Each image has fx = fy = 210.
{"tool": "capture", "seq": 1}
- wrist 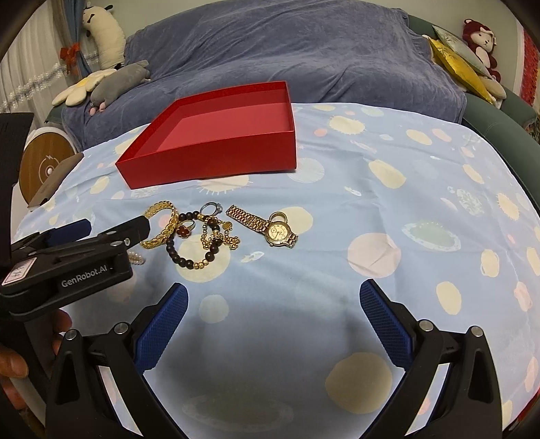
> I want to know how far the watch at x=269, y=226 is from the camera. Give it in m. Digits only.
0.190
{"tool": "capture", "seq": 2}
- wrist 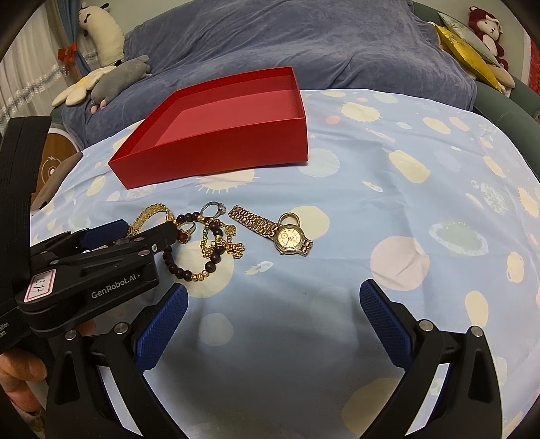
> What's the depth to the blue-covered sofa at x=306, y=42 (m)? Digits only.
0.735
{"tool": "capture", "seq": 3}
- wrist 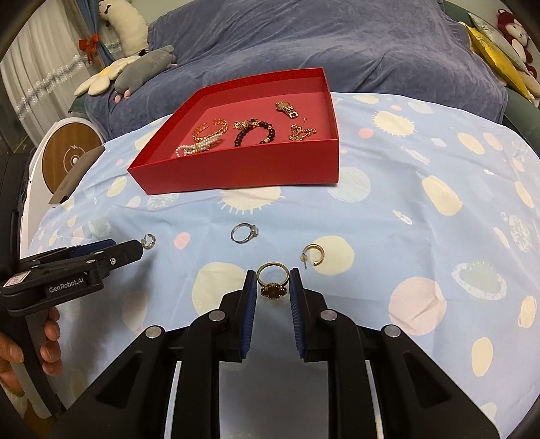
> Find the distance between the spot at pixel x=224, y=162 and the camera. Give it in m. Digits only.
0.186
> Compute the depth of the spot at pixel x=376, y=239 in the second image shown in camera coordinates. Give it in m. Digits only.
0.145
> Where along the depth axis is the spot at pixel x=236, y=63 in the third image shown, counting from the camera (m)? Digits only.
0.655
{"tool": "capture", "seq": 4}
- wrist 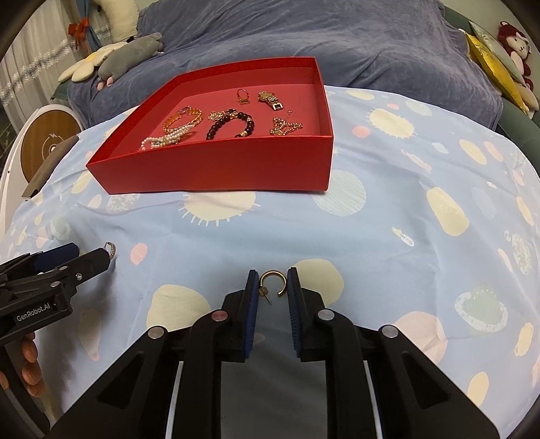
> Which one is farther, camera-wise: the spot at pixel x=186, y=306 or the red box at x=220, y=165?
red box at x=220, y=165
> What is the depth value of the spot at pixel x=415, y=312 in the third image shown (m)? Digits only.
0.112
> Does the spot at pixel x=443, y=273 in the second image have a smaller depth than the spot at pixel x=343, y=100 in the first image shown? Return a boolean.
True
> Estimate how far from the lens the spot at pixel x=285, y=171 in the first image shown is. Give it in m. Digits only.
0.241
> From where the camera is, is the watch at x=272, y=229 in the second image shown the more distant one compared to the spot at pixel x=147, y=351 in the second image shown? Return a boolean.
True
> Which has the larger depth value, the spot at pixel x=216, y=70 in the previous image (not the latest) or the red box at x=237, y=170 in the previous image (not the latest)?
spot at pixel x=216, y=70 in the previous image (not the latest)
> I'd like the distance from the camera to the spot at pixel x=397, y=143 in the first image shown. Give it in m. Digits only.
0.270
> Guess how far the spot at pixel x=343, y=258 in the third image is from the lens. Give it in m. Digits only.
0.151
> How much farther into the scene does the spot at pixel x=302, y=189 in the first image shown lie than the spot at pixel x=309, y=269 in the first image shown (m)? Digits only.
0.060
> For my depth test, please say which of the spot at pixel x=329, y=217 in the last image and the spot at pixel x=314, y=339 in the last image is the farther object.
spot at pixel x=329, y=217 in the last image
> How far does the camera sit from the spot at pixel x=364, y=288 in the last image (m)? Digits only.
0.116
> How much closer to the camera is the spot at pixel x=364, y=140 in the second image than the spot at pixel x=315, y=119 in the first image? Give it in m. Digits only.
0.115
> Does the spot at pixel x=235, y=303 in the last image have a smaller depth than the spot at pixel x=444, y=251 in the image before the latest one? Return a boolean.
True
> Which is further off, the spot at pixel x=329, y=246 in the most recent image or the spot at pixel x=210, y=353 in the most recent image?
spot at pixel x=329, y=246 in the most recent image
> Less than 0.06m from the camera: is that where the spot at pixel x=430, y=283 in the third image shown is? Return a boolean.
False
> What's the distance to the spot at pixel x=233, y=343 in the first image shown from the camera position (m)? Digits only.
0.128
